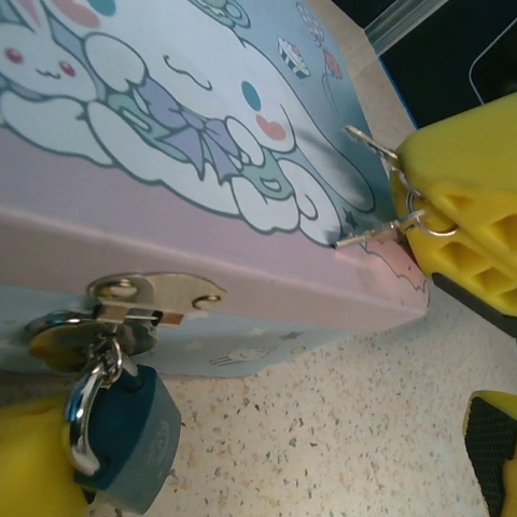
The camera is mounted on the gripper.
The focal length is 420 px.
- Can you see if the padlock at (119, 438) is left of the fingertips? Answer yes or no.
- yes
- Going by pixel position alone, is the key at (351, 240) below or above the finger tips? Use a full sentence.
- In the photo, the key at (351, 240) is above the finger tips.
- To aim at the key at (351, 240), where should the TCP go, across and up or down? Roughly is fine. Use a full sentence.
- The end effector points straight at the key at (351, 240) after shifting 15 mm right and 33 mm up.
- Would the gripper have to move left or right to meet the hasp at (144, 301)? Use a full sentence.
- Aligning the TCP with the hasp at (144, 301) requires a shift to the left.
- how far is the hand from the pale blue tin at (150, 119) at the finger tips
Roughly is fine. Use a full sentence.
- The pale blue tin at (150, 119) is located 66 mm from the end effector's fingertips.
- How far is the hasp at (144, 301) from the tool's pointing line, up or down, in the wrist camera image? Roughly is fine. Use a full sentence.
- In gripper coordinates, the vertical delta from the gripper's pointing axis to the hasp at (144, 301) is 37 mm up.
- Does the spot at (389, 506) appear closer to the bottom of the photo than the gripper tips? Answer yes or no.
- Yes.
